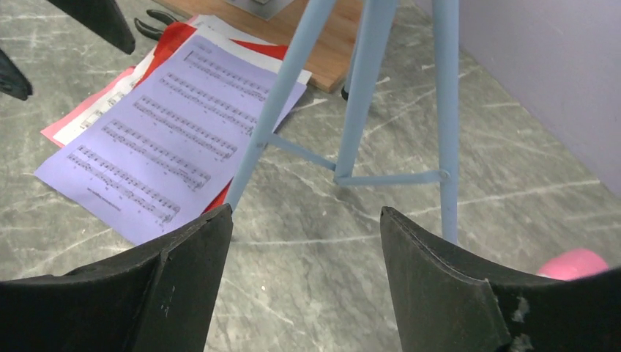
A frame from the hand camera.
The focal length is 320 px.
The approach-axis offset between the TCP and the wooden board at (329, 60) is 37.7 cm.
The off-center distance of the wooden board at (329, 60) from the gripper centerline is 2.4 cm to the right.
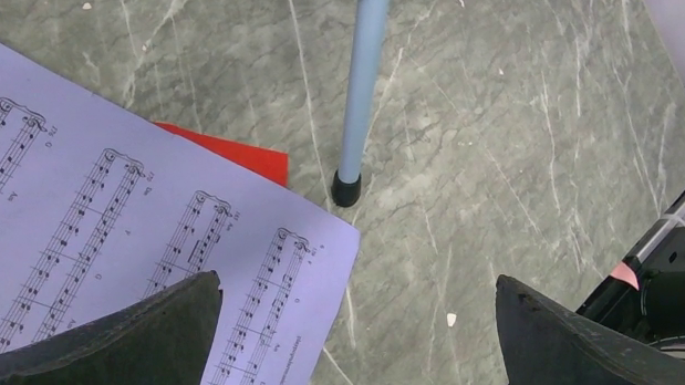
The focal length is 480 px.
The approach-axis offset between the TCP and the white page at (81, 197) is 9.0 cm.
The off-center distance of the white page at (81, 197) from the gripper centerline is 15.1 cm to the left.
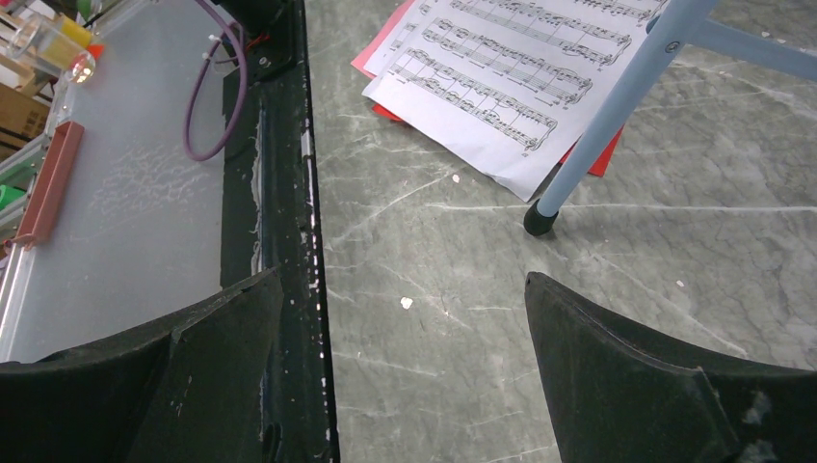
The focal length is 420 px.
The approach-axis offset between the TCP and the pink page at (361, 58) is 34.2 cm.
The off-center distance of the pink page at (361, 58) from the gripper centerline is 5.3 cm to the left.
